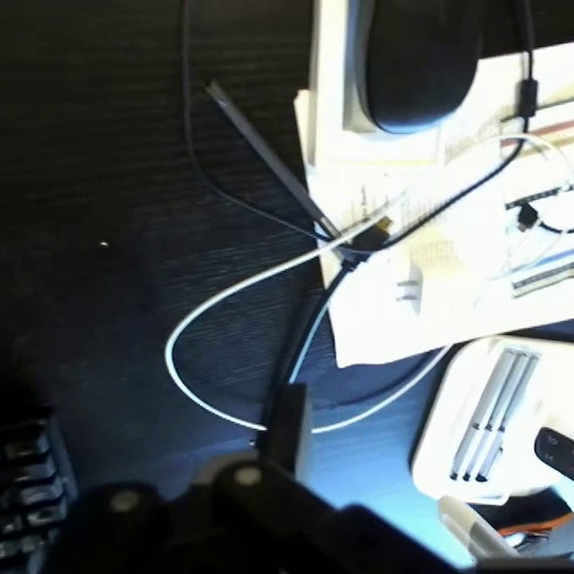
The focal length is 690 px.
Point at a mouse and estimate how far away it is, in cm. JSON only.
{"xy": [413, 36], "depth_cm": 43.4}
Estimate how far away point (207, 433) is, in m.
0.568
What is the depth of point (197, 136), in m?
0.444
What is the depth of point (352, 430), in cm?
62.4
